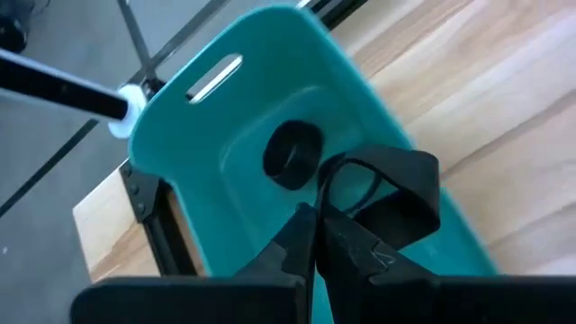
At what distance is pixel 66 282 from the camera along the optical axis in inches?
65.78

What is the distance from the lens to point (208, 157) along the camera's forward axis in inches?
9.46

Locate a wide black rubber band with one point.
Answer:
[388,191]

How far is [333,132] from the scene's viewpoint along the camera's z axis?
0.215 meters

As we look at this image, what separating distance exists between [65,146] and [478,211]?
226.3 cm

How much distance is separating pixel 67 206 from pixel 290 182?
206.3 centimetres

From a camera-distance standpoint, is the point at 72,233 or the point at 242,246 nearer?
the point at 242,246

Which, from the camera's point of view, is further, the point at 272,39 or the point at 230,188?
the point at 230,188

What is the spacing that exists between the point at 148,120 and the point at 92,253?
21.5 cm

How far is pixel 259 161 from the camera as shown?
0.239 metres

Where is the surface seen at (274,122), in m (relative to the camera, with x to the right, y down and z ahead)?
(-0.013, -0.034, 0.236)

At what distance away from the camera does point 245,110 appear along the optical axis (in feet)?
0.751

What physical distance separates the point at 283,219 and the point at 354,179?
62 mm

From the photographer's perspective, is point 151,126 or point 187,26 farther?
point 187,26

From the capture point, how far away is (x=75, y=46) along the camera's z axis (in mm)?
1920

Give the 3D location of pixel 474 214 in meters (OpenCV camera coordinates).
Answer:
(0.112, 0.030, 0.176)

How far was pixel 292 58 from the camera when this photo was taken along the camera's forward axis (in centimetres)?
19.7

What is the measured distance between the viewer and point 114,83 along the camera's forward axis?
1.701 metres
